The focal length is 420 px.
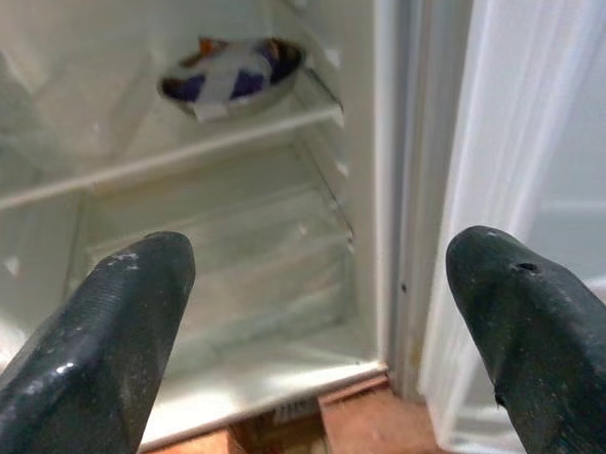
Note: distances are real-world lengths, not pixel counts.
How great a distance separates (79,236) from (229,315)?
10.28 inches

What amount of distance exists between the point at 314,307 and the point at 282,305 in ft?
0.180

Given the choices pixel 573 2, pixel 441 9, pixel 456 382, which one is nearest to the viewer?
pixel 573 2

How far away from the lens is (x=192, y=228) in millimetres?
647

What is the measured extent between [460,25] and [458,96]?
38 mm

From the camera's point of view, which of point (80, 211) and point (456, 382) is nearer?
point (456, 382)

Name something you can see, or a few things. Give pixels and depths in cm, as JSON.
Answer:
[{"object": "dish", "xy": [232, 75], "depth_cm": 44.1}]

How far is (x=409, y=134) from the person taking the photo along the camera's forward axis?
321 mm

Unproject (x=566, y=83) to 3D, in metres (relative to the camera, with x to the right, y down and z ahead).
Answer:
(0.113, -0.061, 0.182)

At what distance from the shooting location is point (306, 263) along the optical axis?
0.579 meters

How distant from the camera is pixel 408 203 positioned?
1.216 ft

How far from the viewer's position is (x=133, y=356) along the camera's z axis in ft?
0.221

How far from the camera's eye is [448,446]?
19.54 inches

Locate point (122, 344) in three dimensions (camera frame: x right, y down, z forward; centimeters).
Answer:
(-2.8, 1.8, 6.4)

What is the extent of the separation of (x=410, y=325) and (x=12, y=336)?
43.1cm

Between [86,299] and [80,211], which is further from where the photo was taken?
[80,211]

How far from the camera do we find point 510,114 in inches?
8.13

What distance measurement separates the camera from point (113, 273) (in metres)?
0.072
